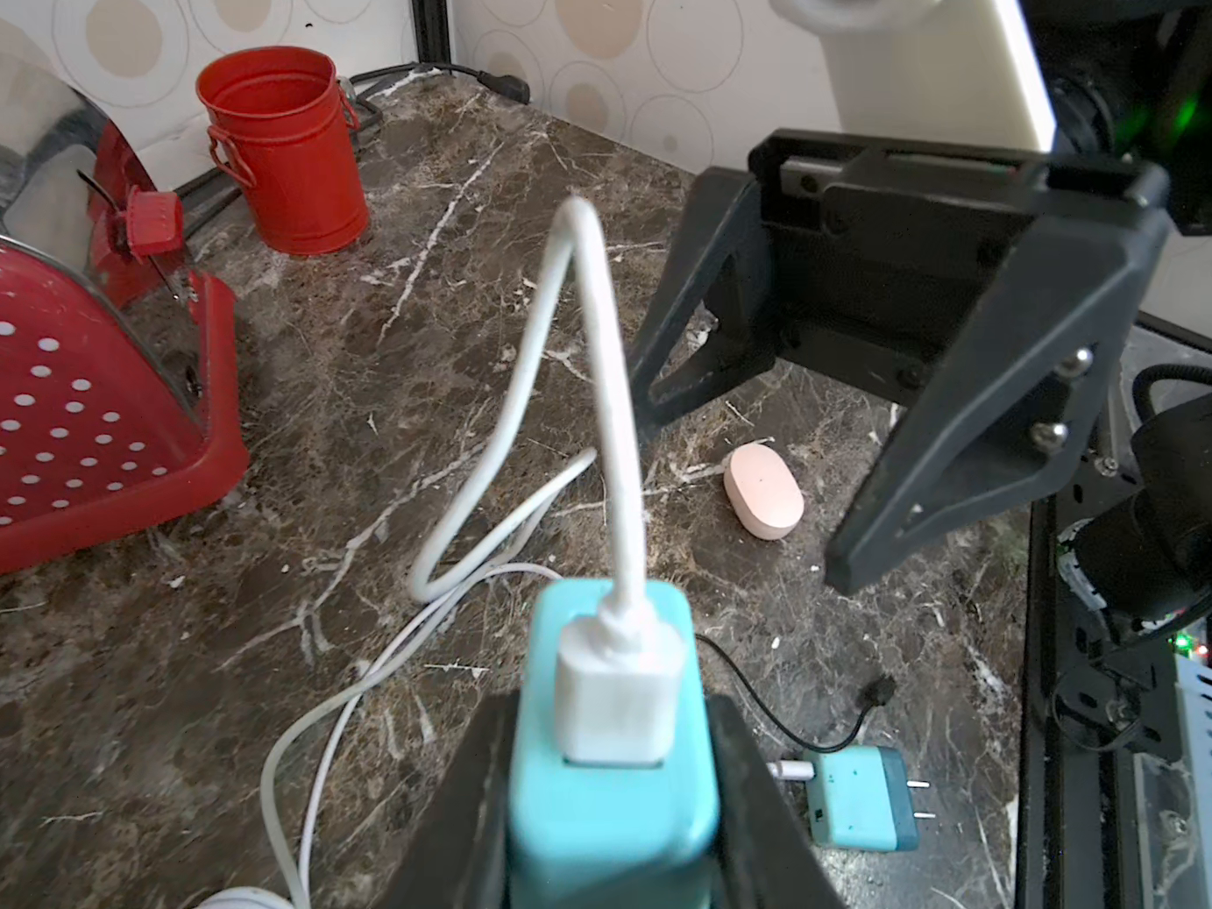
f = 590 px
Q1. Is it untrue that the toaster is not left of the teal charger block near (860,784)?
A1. yes

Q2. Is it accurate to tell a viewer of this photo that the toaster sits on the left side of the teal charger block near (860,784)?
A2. yes

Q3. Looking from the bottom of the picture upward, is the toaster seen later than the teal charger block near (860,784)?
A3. yes

